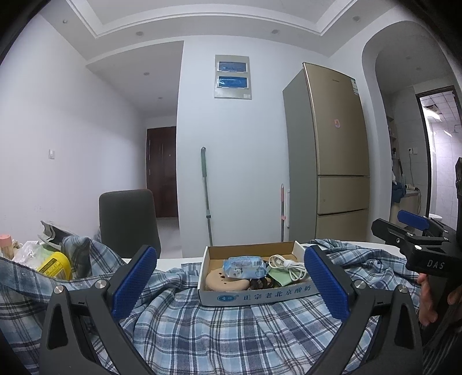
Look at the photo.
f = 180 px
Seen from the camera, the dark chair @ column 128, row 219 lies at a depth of 92.6 centimeters.
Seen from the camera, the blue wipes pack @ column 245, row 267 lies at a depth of 30.0 centimeters.
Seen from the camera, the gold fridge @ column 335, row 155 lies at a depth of 102.0 centimeters.
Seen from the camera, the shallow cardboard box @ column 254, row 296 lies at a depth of 27.1 centimeters.
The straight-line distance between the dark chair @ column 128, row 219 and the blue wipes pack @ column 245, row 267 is 89.0 centimeters.
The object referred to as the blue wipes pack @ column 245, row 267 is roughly 8.0 centimeters long.
